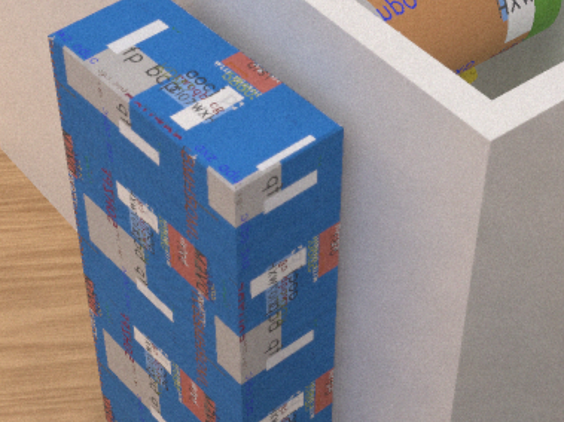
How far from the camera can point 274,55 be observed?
1.281 ft

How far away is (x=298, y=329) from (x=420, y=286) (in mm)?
50

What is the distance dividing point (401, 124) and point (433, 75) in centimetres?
1.7

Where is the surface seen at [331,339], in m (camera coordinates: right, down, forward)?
(0.015, 0.041, 0.434)

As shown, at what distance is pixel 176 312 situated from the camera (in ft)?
1.394

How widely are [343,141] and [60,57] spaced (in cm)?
9.0

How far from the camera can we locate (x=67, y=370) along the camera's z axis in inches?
21.80

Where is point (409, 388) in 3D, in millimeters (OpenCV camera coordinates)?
(38, 53, 414)

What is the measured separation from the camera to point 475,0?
517 mm

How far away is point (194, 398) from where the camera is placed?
44.8 centimetres

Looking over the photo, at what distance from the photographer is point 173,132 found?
36.9cm

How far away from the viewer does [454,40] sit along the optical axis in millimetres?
514

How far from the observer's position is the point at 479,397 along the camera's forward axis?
15.98 inches
